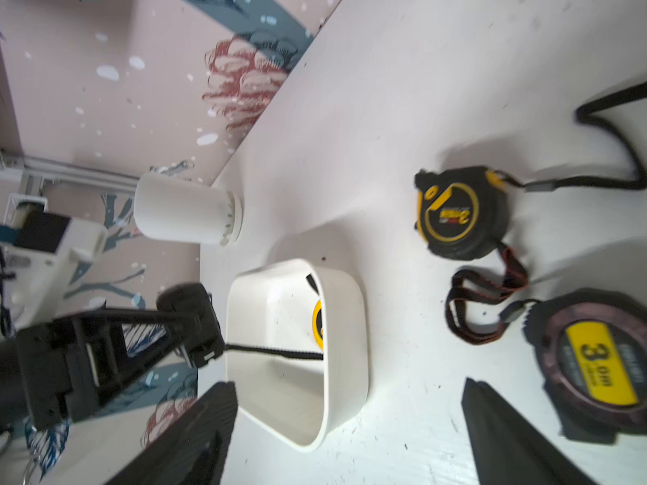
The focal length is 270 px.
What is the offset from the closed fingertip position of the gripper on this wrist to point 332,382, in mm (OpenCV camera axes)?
(-1, 59, 133)

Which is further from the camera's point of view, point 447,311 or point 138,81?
point 138,81

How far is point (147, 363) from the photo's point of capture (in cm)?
22.7

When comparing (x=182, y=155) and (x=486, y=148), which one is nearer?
(x=486, y=148)

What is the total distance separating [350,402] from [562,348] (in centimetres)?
17.4

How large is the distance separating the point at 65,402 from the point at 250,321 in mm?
248

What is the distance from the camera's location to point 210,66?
1.721 ft

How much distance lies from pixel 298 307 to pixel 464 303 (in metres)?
0.24

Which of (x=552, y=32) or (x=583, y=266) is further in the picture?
(x=552, y=32)

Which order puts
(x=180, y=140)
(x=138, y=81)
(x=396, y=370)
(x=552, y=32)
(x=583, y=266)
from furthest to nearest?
(x=180, y=140), (x=138, y=81), (x=396, y=370), (x=552, y=32), (x=583, y=266)

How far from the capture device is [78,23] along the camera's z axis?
45.7 cm

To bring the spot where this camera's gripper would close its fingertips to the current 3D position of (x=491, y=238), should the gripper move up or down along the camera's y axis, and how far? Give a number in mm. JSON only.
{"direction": "up", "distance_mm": 52}

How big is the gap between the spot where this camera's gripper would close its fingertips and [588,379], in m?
0.12

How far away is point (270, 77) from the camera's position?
539 mm

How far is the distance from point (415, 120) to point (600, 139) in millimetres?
142

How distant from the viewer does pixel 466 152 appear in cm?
21.2

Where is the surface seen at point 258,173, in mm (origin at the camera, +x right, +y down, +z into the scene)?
(-125, -127, 547)

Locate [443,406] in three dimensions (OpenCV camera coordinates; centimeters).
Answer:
(9.7, 12.3, 21.2)

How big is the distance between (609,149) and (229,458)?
68.5 centimetres

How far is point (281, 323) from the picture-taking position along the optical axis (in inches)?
16.71

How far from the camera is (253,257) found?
53.2 centimetres

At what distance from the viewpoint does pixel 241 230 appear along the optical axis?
1.936 ft

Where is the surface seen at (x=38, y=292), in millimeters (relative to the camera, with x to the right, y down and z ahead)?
(-206, 34, 219)

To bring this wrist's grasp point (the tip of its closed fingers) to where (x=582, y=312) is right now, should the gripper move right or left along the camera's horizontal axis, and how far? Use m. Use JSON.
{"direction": "right", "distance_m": 0.118}

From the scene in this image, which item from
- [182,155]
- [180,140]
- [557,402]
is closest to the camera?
[557,402]

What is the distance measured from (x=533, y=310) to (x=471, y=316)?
0.198 feet

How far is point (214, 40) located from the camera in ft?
1.58
